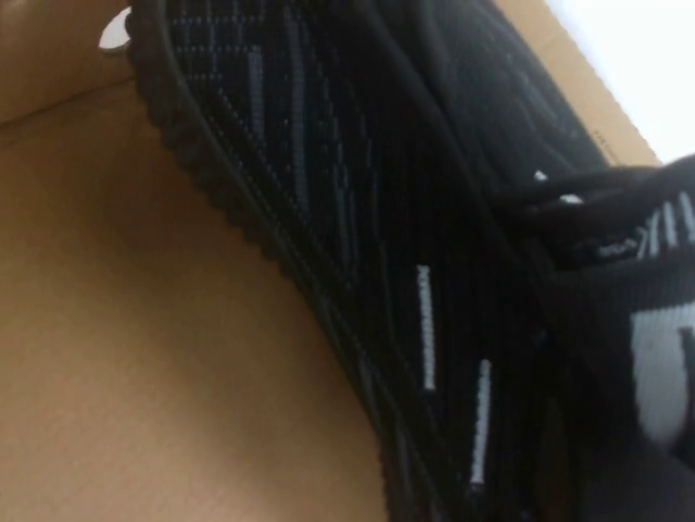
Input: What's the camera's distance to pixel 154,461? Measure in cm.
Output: Somewhere near 22.0 centimetres.
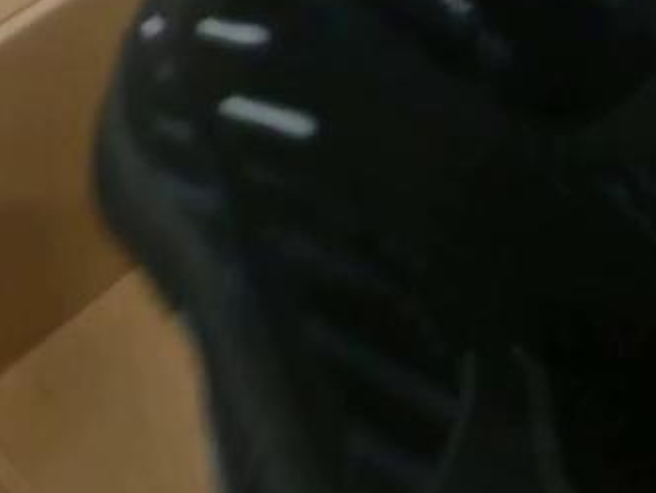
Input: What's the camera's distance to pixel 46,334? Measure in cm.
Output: Somewhere near 48.8 centimetres.
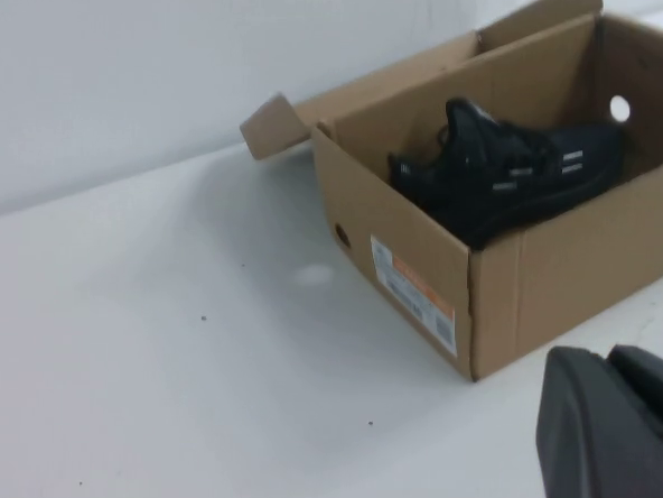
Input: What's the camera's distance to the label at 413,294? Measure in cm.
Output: Somewhere near 49.8 centimetres.
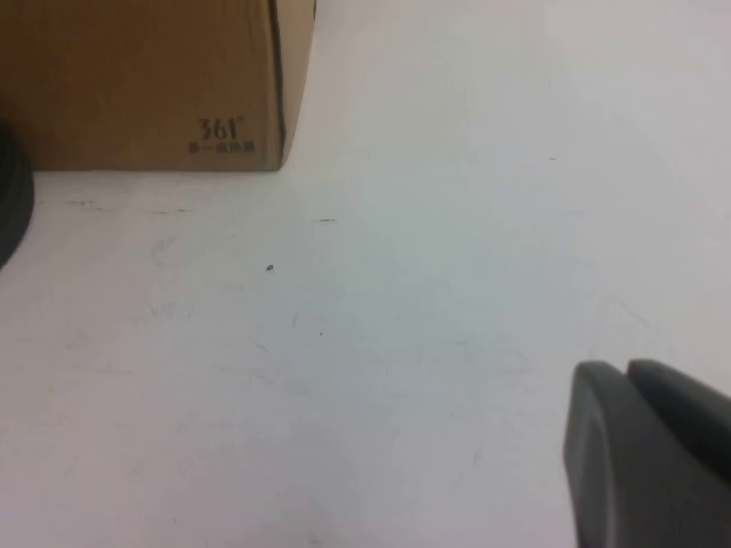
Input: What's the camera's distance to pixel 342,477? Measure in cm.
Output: Somewhere near 25.0 centimetres.
